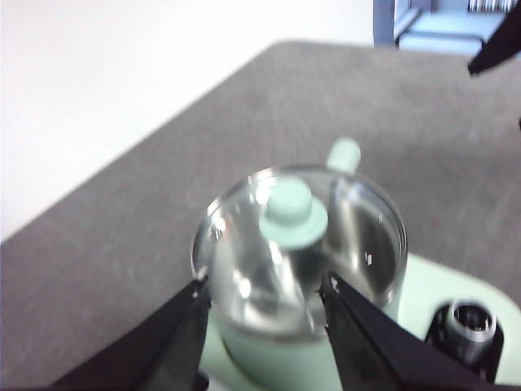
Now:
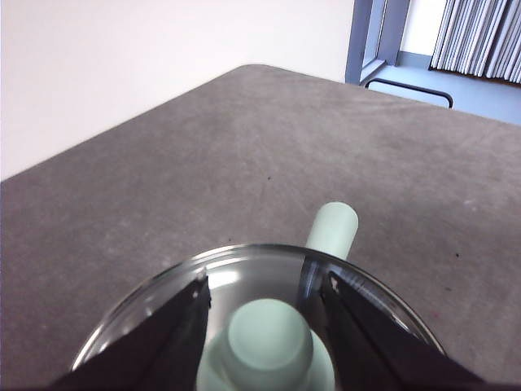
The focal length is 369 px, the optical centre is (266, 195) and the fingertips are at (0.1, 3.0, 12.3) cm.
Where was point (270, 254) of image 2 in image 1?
[295, 173]
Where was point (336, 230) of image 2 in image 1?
[344, 158]
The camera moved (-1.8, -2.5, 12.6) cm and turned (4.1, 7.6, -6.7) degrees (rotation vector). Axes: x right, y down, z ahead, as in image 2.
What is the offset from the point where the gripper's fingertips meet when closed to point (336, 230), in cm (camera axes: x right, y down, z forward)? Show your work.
Match in image 1: (344, 158)
Lens distortion: small
With the camera's turn undone = (344, 158) rotated by (-4.1, -7.6, 6.7) degrees = (296, 191)
Shift in x = 296 - 336 = -40 px
Pixels from centre = 296 - 266 = 30 px
Depth = (focal length * move right - pixels from centre * move ahead) / shift = (369 * (-1.8) - 30 * 12.6) / (-40) = (-664.2 - 378) / (-40) = -1042.2 / (-40) = 26.1 cm
Right of the camera = (x - centre x) * depth / focal length = (336 - 266) * 26.1 / 369 = 5.0 cm
Down from the camera = (y - centre y) * depth / focal length = (230 - 195) * 26.1 / 369 = 2.5 cm
Offset = (right, down, depth) - fingertips = (5.0, 2.5, 26.1) - (0.1, 3.0, 12.3) = (4.9, -0.5, 13.8) cm
If I closed now, would that point be between the fingertips? no
